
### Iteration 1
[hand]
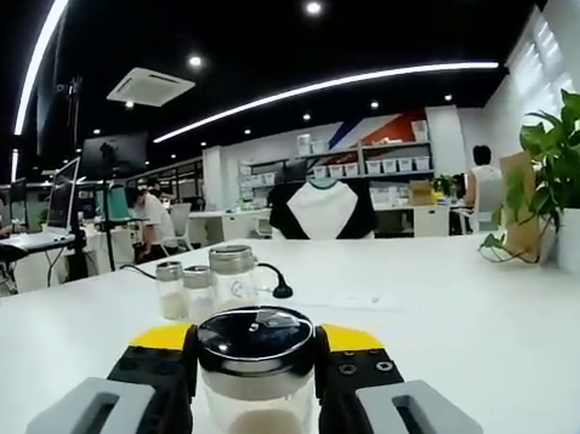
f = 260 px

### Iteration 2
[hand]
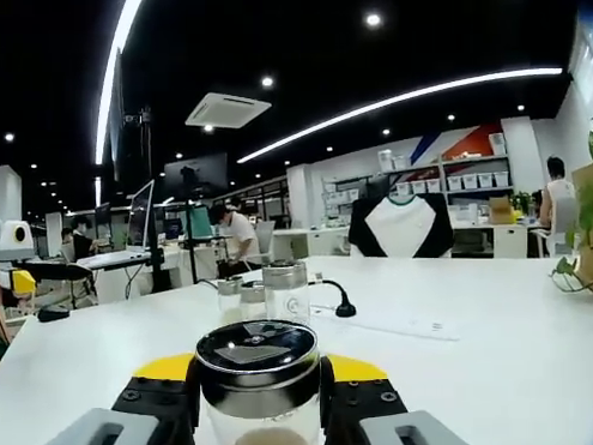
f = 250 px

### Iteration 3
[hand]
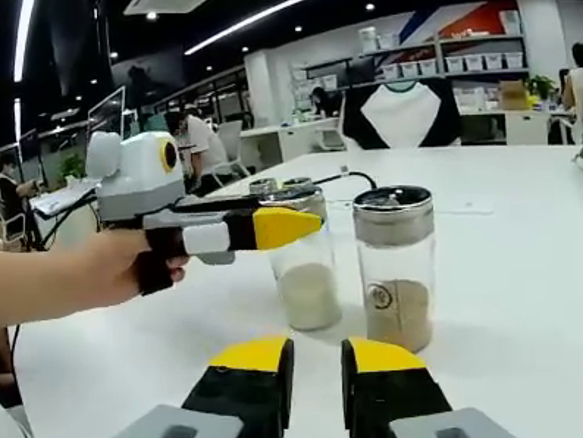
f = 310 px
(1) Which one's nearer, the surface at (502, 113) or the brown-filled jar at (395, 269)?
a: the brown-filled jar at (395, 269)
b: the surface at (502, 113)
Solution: a: the brown-filled jar at (395, 269)
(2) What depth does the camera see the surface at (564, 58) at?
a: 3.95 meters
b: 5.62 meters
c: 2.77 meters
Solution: c: 2.77 meters
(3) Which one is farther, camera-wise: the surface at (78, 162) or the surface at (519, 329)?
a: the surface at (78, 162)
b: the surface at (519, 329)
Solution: a: the surface at (78, 162)
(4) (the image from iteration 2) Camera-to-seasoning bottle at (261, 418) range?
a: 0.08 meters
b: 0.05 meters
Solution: a: 0.08 meters
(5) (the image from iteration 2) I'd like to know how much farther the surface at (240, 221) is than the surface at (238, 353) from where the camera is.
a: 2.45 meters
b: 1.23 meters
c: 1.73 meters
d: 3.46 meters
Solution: a: 2.45 meters
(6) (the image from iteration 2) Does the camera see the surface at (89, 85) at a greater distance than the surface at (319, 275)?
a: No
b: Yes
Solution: b: Yes
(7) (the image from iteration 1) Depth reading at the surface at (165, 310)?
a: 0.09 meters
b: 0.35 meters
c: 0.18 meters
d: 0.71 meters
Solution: b: 0.35 meters
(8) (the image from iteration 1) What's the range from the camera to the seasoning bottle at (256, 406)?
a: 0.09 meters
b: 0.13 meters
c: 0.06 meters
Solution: a: 0.09 meters
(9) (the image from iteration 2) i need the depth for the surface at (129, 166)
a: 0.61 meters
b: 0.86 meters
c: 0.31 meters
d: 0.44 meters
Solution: b: 0.86 meters
